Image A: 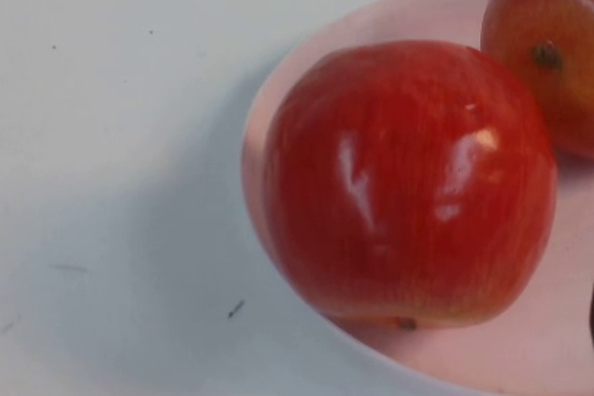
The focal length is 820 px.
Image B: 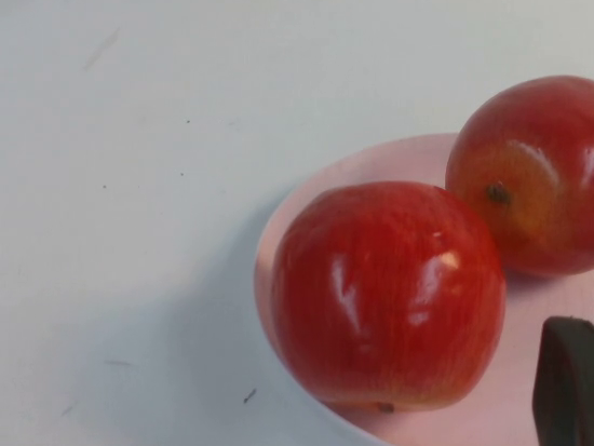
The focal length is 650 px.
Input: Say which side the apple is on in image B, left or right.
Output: Right
